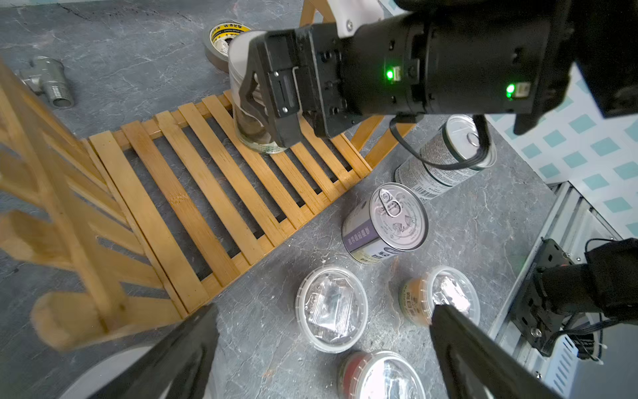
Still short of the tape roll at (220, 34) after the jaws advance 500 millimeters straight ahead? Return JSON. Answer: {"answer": false}
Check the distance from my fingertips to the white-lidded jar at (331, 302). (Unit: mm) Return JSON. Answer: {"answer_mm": 123}
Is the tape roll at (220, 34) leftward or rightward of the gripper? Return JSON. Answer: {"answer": "left"}
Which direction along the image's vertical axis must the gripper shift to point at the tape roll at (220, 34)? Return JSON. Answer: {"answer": "up"}
